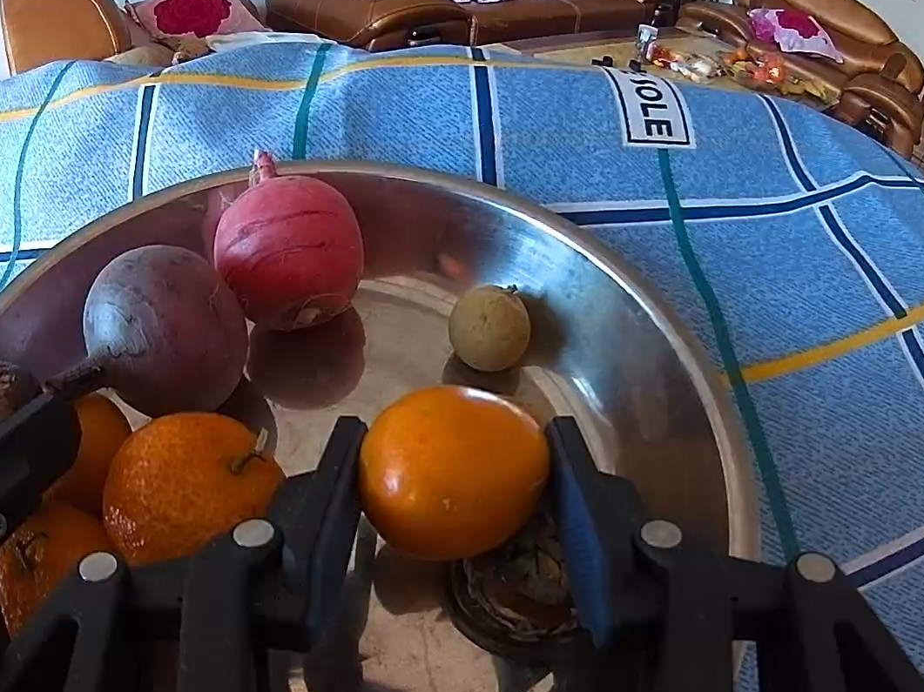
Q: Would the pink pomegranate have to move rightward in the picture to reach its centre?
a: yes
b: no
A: a
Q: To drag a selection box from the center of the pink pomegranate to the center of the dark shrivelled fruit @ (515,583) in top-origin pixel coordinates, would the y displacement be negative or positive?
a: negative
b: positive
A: b
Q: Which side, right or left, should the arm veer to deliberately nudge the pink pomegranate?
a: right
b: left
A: b
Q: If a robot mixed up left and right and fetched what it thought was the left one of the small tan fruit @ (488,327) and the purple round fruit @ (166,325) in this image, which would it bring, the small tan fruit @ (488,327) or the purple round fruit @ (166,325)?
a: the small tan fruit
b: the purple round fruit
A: a
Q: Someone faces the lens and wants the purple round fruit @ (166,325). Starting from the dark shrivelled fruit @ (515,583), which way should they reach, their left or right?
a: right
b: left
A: a
